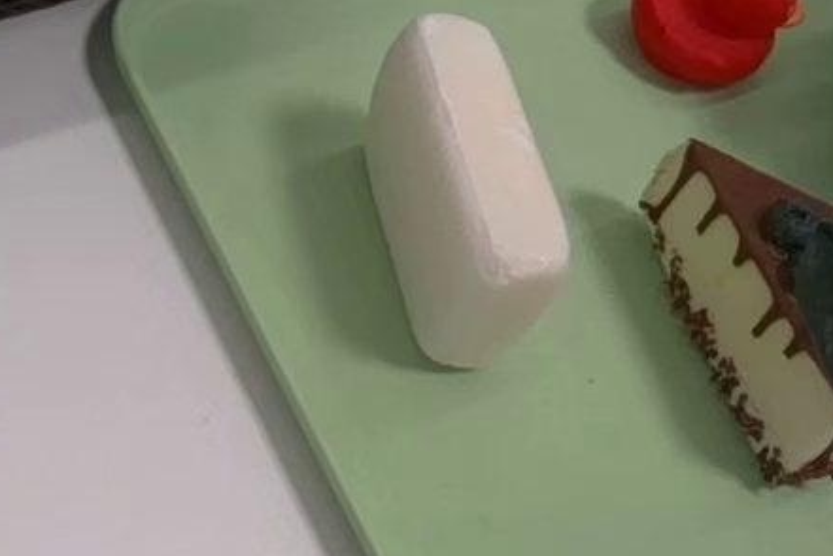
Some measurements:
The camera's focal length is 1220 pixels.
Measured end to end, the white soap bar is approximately 93 mm.
